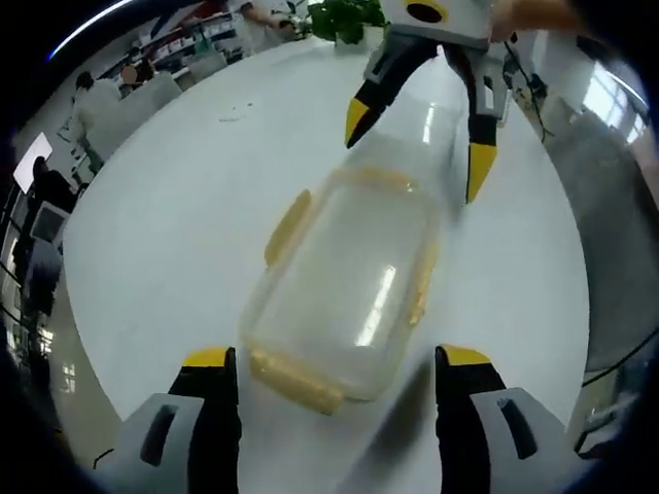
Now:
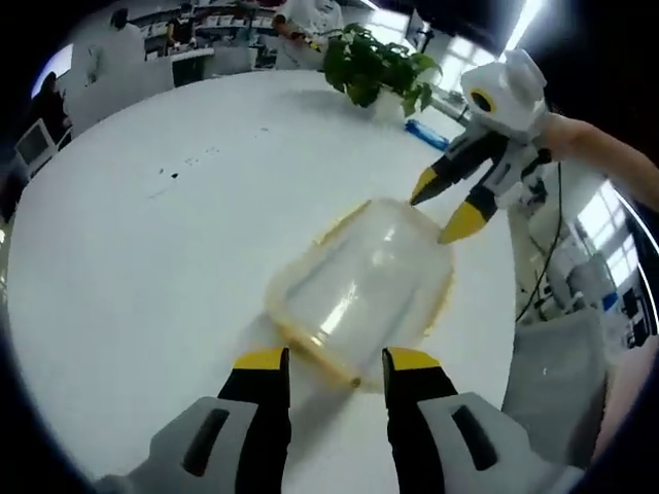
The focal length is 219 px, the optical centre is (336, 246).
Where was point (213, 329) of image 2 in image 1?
[339, 142]
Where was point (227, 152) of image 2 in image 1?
[279, 87]
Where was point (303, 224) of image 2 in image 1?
hidden
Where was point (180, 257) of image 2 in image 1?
[289, 126]
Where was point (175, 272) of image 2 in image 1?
[290, 131]
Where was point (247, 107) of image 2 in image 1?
[267, 71]
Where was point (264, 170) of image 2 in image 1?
[316, 85]
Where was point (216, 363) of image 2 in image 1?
[351, 156]
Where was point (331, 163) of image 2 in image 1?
[358, 74]
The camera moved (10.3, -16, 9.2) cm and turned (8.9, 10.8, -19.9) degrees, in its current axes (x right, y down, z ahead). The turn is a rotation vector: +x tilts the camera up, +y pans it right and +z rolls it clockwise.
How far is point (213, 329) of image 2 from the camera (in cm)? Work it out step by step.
In image 1: (339, 142)
Lens distortion: too large to triangulate
Estimated depth: about 16.3 cm
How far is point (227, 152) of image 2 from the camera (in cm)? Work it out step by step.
In image 1: (279, 87)
Lens distortion: too large to triangulate
Estimated depth: about 30.7 cm
